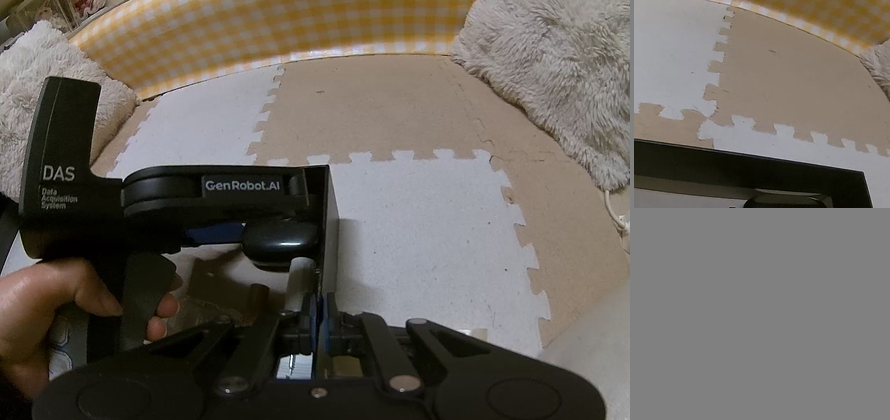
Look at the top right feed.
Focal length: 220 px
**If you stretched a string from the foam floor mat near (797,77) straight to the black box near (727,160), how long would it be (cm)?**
22.4

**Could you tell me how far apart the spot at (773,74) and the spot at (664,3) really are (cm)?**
25.4

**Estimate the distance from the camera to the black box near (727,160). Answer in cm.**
12.6

